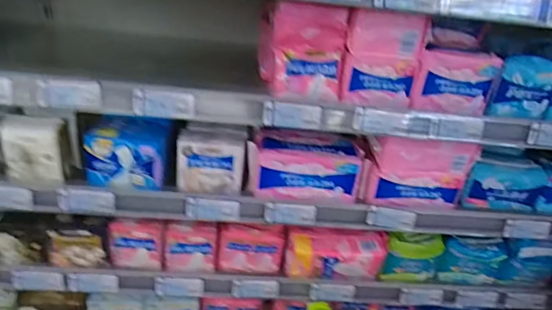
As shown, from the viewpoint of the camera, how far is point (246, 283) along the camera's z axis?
86.3cm

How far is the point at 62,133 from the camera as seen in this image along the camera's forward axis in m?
0.727

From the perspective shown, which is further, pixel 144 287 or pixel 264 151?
pixel 144 287

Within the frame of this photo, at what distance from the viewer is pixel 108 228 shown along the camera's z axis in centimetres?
81.1

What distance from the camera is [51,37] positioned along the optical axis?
1.029 metres

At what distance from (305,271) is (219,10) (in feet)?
1.994

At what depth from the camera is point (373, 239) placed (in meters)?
0.860

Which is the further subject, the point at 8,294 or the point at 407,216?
the point at 8,294

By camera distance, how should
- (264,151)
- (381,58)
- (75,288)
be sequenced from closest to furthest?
(381,58), (264,151), (75,288)

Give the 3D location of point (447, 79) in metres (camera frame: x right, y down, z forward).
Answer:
(0.276, -0.121, 0.669)

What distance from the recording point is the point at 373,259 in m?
0.844

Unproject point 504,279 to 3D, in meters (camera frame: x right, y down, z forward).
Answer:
(0.508, 0.278, 0.925)

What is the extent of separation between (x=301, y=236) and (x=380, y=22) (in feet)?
1.391

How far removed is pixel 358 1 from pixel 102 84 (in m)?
0.407

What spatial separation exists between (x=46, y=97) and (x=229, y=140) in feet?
0.991

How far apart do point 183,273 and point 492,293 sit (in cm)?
68.3

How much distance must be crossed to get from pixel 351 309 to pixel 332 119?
52.0 cm

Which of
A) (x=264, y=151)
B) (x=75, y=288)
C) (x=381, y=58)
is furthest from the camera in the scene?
(x=75, y=288)

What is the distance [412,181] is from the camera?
2.549ft

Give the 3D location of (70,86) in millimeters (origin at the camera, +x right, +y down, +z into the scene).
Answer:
(-315, -105, 635)

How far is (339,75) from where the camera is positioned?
672mm

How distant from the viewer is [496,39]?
87.7cm
